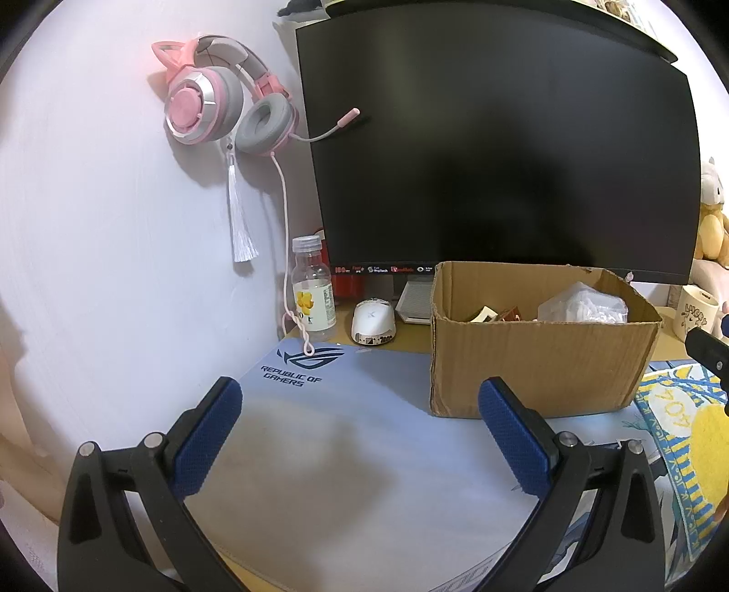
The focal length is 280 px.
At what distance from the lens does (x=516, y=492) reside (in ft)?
0.482

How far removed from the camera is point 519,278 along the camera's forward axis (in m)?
0.302

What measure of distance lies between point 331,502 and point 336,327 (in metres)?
0.269

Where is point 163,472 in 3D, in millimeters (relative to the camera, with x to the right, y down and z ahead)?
(-51, 45, 49)

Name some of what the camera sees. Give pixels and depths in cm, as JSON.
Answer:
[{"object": "open cardboard box", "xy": [538, 364], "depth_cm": 18.2}, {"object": "plastic bottle", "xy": [312, 291], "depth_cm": 37.3}, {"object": "white mouse", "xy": [374, 323], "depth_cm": 38.0}]

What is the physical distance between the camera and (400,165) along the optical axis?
0.299 metres

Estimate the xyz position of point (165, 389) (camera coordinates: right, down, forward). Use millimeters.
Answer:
(-225, 105, 255)

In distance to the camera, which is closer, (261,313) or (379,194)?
(379,194)

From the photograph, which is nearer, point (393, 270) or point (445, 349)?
point (445, 349)

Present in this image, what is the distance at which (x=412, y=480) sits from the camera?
0.180 meters

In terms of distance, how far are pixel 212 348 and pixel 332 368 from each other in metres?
0.161

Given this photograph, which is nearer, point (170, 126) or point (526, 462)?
point (526, 462)

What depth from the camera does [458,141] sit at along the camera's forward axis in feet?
0.875

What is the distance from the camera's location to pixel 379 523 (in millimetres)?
148

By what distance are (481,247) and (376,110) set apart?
0.679 ft

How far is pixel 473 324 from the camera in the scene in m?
0.187

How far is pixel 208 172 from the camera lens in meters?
0.305

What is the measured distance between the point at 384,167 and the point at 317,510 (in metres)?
0.346
